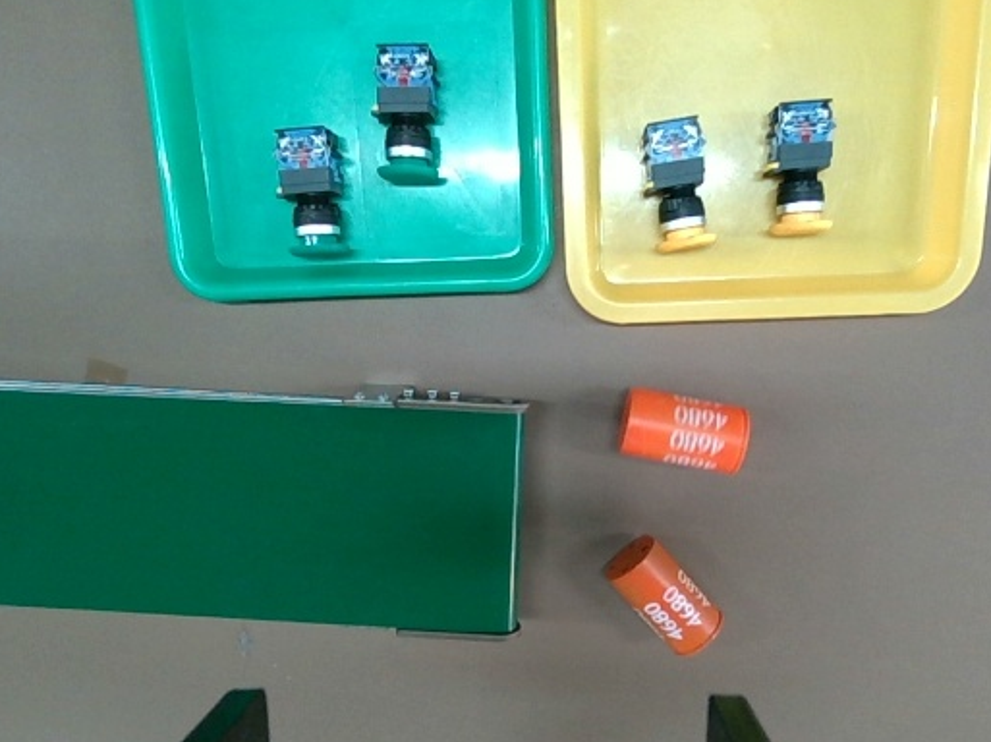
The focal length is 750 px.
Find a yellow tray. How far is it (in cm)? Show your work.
Position in the image: (651, 47)
Edge pixels: (563, 148), (990, 148)
Span in the image = 990 - 563 = 427 px
Real span ≈ 26.4 cm
Distance = focal length · real span / span in the image = 750 · 26.4 / 427 = 46.4 cm
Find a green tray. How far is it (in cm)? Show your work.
Position in the image: (254, 57)
Edge pixels: (156, 139), (548, 127)
Span in the image = √((548 - 156)² + (139 - 127)²) = 392 px
Real span ≈ 25.1 cm
Distance = focal length · real span / span in the image = 750 · 25.1 / 392 = 48.0 cm
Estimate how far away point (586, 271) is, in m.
0.486
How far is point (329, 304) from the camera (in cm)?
51.8
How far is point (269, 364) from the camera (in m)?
0.529
